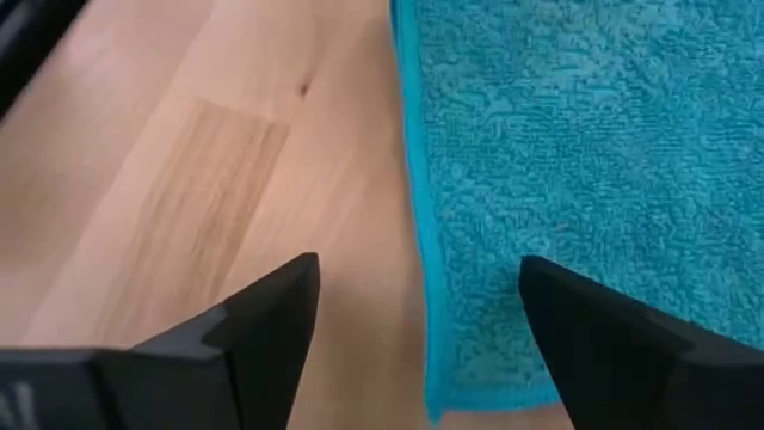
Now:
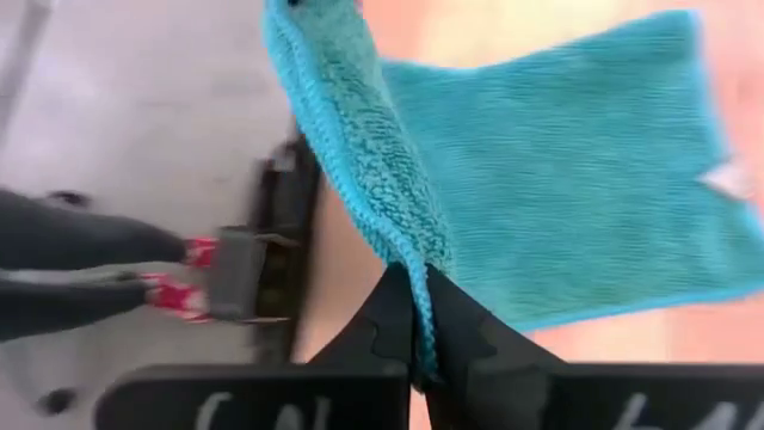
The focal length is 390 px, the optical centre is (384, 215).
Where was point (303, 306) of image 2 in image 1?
out of view
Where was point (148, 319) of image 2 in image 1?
out of view
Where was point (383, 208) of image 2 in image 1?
moved
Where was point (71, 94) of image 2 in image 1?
out of view
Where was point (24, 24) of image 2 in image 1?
out of view
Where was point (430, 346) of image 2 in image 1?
on the gripper
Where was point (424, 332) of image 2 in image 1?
on the gripper
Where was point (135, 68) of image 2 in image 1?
out of view
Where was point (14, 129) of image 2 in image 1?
out of view
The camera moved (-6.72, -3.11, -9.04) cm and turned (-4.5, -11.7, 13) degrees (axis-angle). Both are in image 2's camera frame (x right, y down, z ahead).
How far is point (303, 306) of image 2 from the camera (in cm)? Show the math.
In image 1: out of view, so can't triangulate
Estimated depth ≈ 23.3 cm
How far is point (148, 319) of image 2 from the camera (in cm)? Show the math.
In image 1: out of view, so can't triangulate
Estimated depth ≈ 113.3 cm
